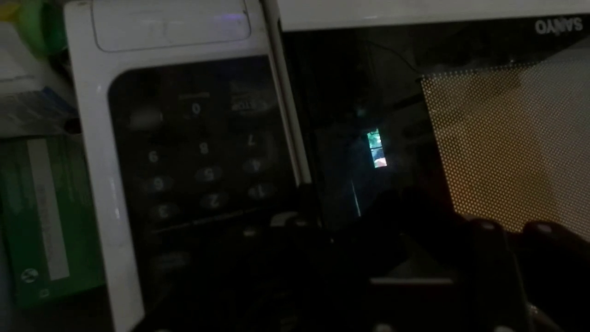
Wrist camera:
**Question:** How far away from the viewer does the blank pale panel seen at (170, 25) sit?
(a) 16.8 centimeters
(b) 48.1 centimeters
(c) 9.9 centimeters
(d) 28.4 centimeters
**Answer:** a

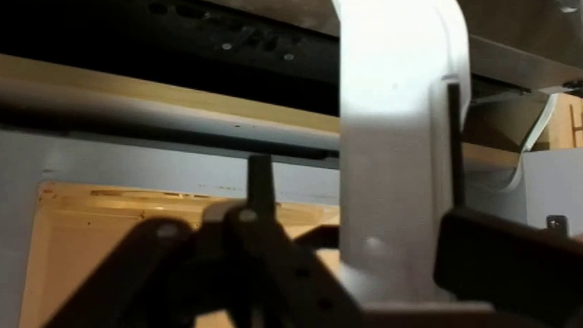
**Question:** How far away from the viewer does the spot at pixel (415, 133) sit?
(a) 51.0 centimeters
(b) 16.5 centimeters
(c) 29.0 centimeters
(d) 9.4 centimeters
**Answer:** b

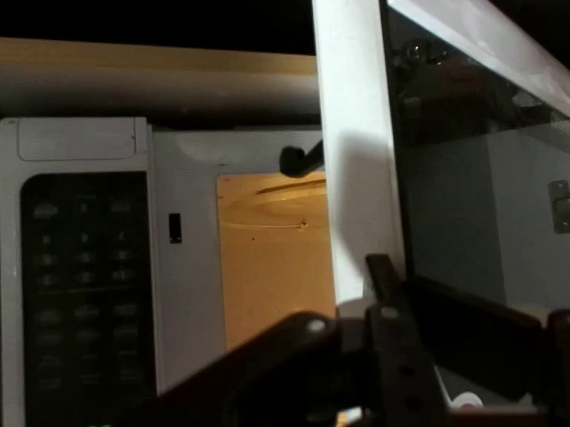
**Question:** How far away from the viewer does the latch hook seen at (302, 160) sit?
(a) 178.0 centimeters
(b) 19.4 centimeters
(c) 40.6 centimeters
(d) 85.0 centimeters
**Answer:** c

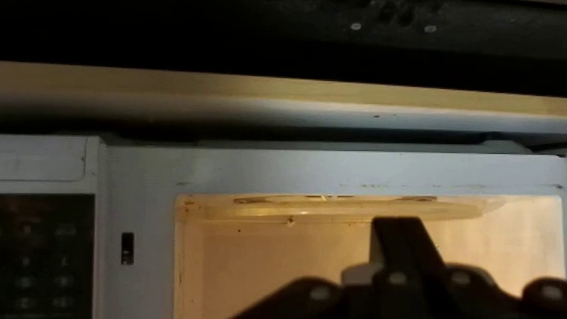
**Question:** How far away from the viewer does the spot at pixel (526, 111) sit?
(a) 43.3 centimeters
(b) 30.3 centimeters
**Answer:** a

